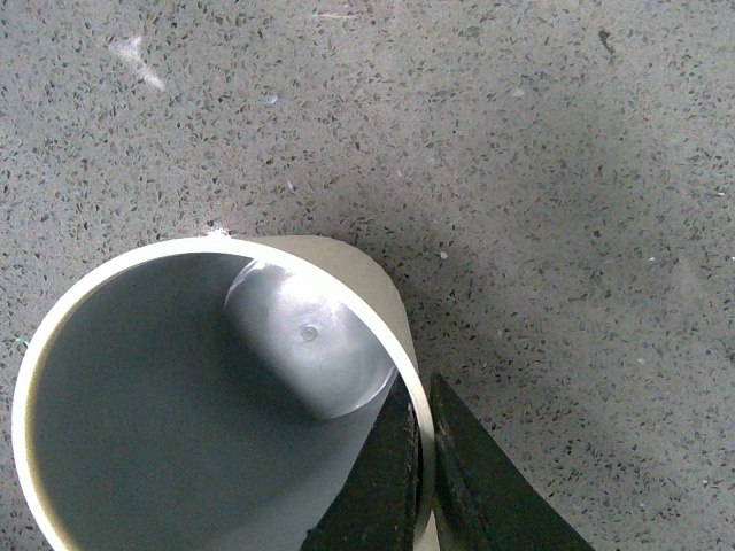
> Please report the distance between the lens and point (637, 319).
180 millimetres from the camera.
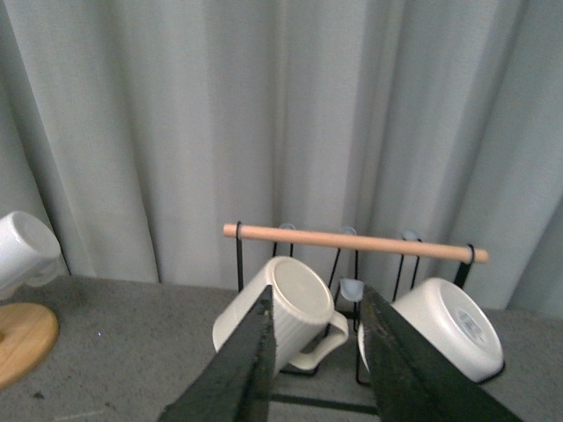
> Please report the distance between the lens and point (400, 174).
452 millimetres from the camera.
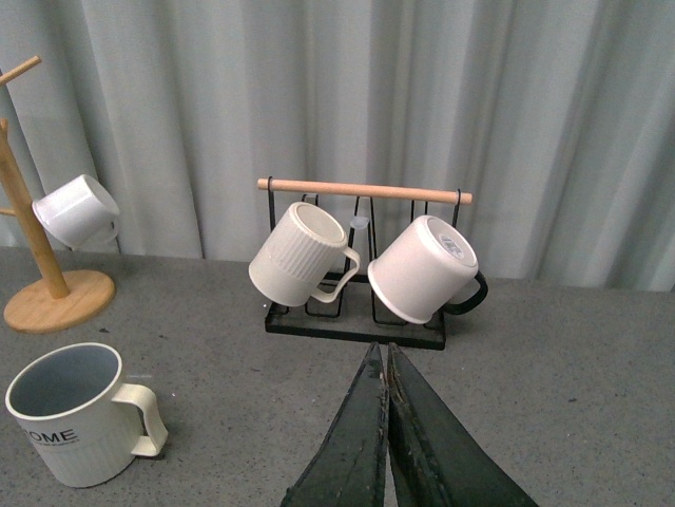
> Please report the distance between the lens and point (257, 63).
524 millimetres from the camera.
